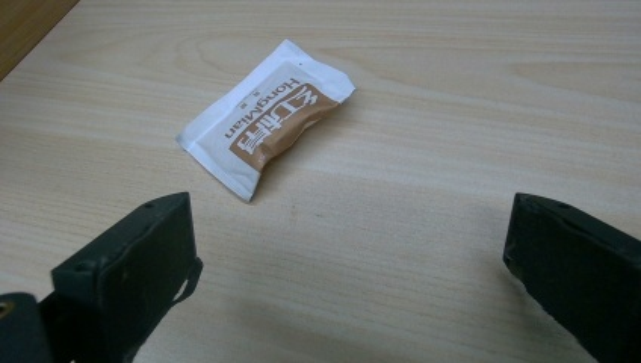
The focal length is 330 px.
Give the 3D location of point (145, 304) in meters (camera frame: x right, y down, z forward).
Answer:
(-0.035, 0.025, 0.065)

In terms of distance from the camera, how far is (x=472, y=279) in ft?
0.33

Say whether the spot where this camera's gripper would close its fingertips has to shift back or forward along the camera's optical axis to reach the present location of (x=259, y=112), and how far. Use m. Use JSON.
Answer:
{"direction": "forward", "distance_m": 0.019}

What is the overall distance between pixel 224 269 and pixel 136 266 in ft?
0.17

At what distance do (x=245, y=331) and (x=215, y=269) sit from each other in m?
0.02

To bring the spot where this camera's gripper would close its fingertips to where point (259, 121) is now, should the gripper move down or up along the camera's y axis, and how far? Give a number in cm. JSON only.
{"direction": "up", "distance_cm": 3.0}

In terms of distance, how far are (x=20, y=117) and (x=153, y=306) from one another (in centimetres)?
16.8

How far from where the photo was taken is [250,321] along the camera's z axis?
102mm

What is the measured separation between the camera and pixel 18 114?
0.560ft

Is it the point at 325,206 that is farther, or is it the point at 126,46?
the point at 126,46

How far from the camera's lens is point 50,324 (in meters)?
0.05

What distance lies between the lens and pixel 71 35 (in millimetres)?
204

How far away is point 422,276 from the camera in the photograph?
10.3 cm

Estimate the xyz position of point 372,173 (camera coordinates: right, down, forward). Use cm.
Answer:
(2.0, -0.3, 12.4)

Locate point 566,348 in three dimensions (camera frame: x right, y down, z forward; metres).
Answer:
(0.067, 0.045, 0.088)

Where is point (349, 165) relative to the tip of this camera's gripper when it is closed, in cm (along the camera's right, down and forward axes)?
(0.3, -1.3, 1.5)

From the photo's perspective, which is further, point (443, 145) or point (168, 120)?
point (168, 120)

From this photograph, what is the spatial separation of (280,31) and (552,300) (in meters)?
0.17

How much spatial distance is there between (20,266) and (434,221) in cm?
15.4

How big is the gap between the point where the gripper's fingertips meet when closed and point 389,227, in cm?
1.8

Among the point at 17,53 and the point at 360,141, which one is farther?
the point at 17,53

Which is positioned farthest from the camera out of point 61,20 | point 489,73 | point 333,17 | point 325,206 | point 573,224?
point 61,20

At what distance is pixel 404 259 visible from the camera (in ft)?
0.35

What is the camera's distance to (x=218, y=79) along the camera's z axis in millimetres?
163

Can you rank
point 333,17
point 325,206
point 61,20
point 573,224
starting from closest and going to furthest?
point 573,224
point 325,206
point 333,17
point 61,20

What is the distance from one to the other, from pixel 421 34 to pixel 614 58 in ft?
0.26

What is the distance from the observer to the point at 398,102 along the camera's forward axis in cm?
14.0
